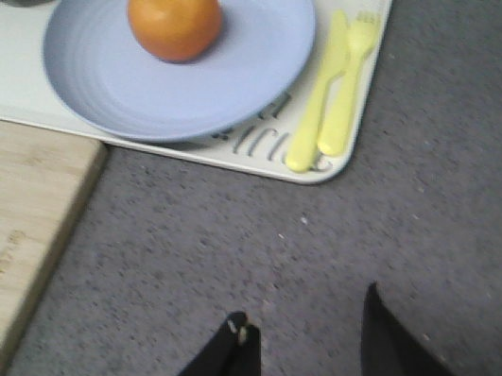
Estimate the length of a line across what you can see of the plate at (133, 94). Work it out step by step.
Actual size ≈ 21.1 cm
Opposite edges: (45, 71), (300, 71)
Size in pixels = 300 - 45 = 255 px
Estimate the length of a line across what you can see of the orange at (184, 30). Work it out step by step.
Actual size ≈ 7.0 cm
Opposite edges: (132, 30), (219, 30)
Size in pixels = 219 - 132 = 87 px
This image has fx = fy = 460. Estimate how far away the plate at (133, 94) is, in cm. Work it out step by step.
Distance = focal length × actual size / size in pixels = 460 × 21.1 / 255 = 38.1 cm
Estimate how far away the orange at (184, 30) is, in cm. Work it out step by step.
Distance = focal length × actual size / size in pixels = 460 × 7.0 / 87 = 37.0 cm
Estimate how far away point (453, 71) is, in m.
0.407
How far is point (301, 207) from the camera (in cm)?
35.5
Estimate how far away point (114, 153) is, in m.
0.380
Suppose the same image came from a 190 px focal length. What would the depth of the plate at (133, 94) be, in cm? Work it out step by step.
Distance = focal length × actual size / size in pixels = 190 × 21.1 / 255 = 15.7 cm
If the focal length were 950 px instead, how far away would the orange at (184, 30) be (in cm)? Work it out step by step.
Distance = focal length × actual size / size in pixels = 950 × 7.0 / 87 = 76.4 cm
